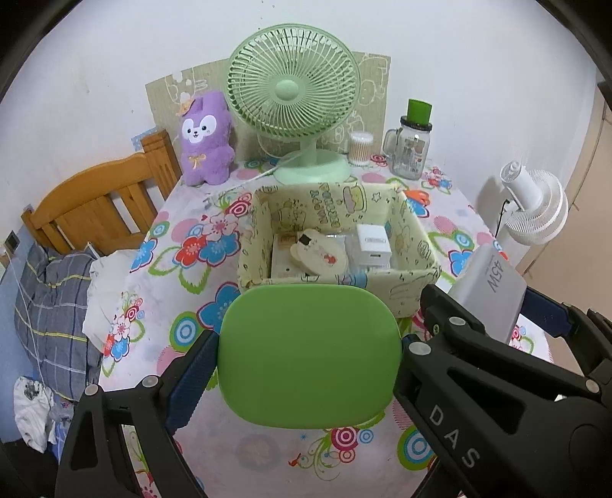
Operator: Tell me the distance from the viewpoint to the spot at 203,317. Give it in millimetres. Digits only.
Robot: 287
Operator: Depth-wise, the green rounded case at pixel 309,354 or the storage box at pixel 413,238: which comes first?
Robot: green rounded case
Operator: Compute the depth of the spot at 369,305 in camera coordinates. Give it in millimetres. Digits only.
Robot: 113
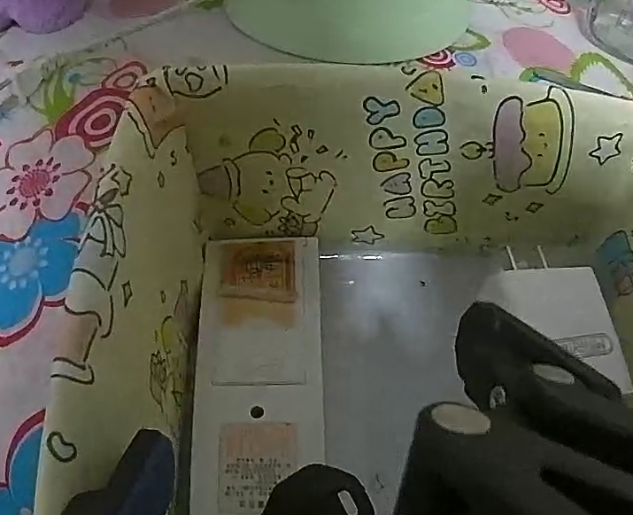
Operator: Tell me the distance from the viewpoint to the spot at 399,266. Give it in millimetres. Digits only.
Robot: 224
Operator: Depth-wise, the pale green birthday-print cardboard box at pixel 502,140 or the spot at 401,249: which comes first?
Robot: pale green birthday-print cardboard box at pixel 502,140
Operator: Compute the depth of the spot at 73,192 in camera coordinates. Give it in millimetres. Digits only.
Robot: 259
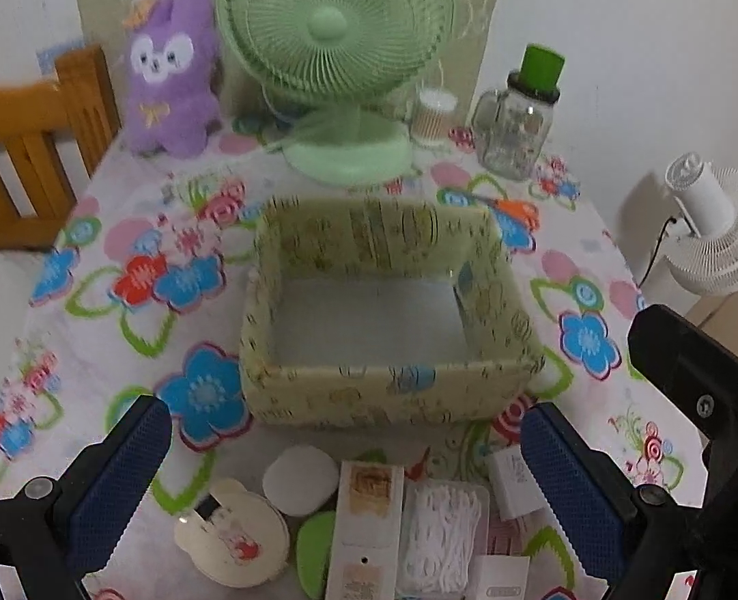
Operator: Tell me the distance from the viewpoint to the purple plush at pixel 171,74. Give it in millimetres. Digits only.
Robot: 419
Operator: Compute the depth of the small white box at pixel 500,594 in camera coordinates. Give it in millimetres. Digits only.
Robot: 230
